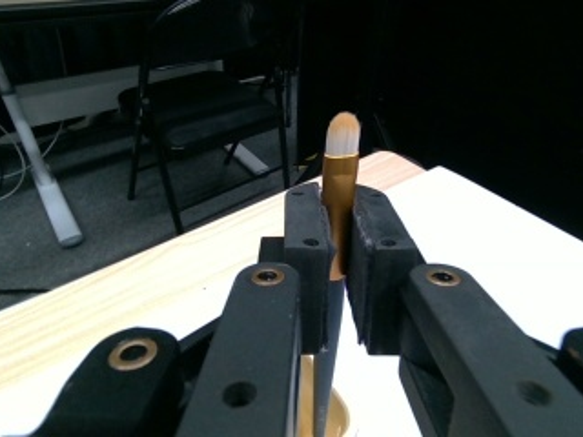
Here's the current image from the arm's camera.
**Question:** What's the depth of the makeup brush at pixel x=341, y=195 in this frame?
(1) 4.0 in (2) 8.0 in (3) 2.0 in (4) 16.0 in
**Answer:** (1)

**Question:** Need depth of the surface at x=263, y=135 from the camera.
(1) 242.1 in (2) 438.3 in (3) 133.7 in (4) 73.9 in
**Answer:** (4)

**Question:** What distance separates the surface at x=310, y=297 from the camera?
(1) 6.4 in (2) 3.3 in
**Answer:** (2)

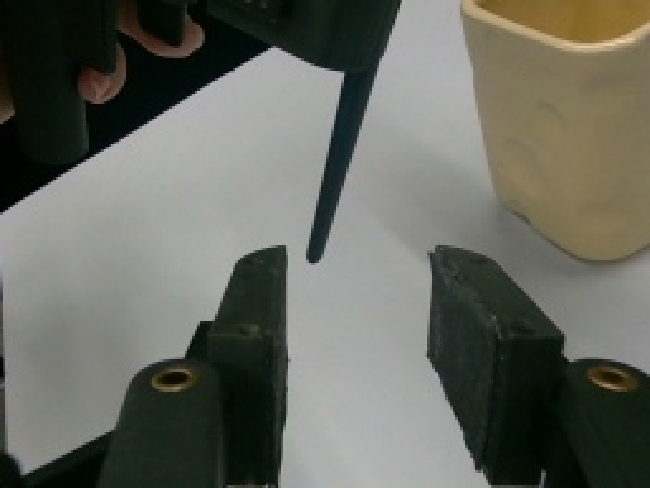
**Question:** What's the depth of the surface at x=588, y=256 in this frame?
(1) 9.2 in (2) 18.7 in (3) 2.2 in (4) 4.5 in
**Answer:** (1)

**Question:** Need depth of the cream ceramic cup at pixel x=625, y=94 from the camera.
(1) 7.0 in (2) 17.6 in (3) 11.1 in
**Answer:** (1)

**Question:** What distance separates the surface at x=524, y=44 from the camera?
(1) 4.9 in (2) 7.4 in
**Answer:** (2)

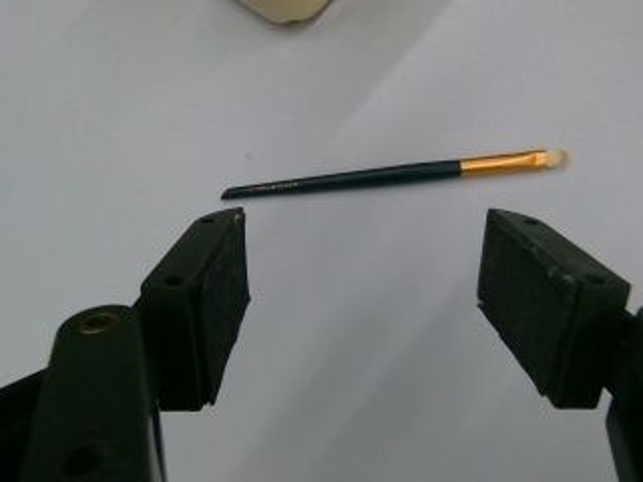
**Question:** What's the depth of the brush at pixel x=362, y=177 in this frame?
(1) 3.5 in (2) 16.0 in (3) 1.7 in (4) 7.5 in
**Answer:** (4)

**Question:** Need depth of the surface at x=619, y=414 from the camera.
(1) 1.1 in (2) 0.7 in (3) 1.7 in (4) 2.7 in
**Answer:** (4)

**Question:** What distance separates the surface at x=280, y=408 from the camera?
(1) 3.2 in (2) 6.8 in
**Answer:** (2)

